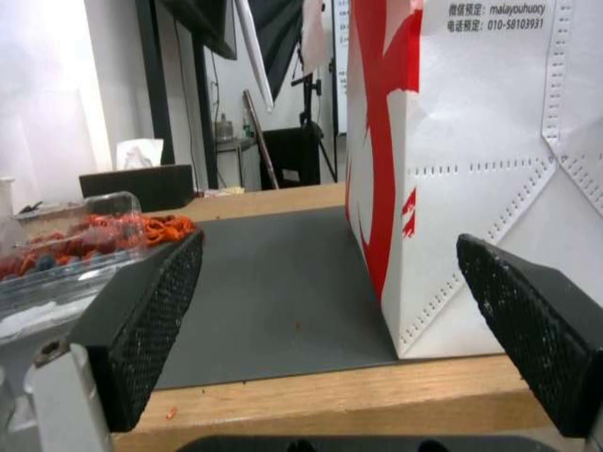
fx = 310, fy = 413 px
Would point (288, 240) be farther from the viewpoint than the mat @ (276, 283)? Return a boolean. true
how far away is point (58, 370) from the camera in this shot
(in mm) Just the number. 66
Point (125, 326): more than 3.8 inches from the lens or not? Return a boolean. false
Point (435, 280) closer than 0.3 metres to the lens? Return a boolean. true
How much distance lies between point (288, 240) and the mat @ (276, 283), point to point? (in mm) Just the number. 125
